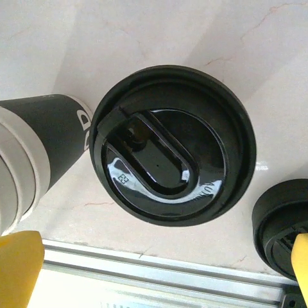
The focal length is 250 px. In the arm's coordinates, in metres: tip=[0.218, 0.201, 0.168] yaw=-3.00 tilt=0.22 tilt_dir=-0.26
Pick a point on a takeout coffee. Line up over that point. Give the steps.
Takeout coffee: at (171, 160)
Going straight down, the gripper lands at: (181, 197)
Error right in the image ≈ -0.005 m
Error up in the image ≈ 0.019 m
Image right, in the arm's axes = (cos(yaw), sin(yaw)) = (cos(-3.00), sin(-3.00)) = (-0.990, -0.141)
Image up, in the arm's axes = (-sin(yaw), cos(yaw)) = (0.141, -0.990)
Move = error right × image right + error up × image up = -0.005 × (-0.990, -0.141) + 0.019 × (0.141, -0.990) = (0.008, -0.018) m
New position = tip + move = (0.218, 0.201) + (0.008, -0.018) = (0.226, 0.183) m
Distance to move = √(0.008² + (-0.018)²) = 0.01970 m
Lined up before moving (within 0.02 m)? 0.01970 < 0.02, so yes
